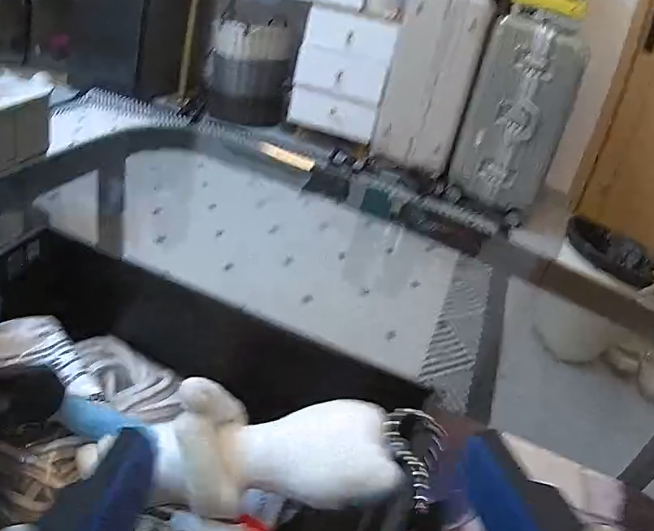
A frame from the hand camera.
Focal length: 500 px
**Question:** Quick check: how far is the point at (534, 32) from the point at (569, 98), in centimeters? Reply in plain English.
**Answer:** The Euclidean distance from the point at (534, 32) to the point at (569, 98) measures 25.1cm.

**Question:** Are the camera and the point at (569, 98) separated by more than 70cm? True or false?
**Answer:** true

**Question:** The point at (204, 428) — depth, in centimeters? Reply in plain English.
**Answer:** The distance between the lens and the point at (204, 428) is 13.2cm.

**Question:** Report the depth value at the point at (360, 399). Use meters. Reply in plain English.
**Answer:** The point at (360, 399) lies at roughly 0.167m from the camera.

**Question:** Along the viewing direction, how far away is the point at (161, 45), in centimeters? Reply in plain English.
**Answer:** Along the camera's viewing axis, the point at (161, 45) is 204.1cm out.

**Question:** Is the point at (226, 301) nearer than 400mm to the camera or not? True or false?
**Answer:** true

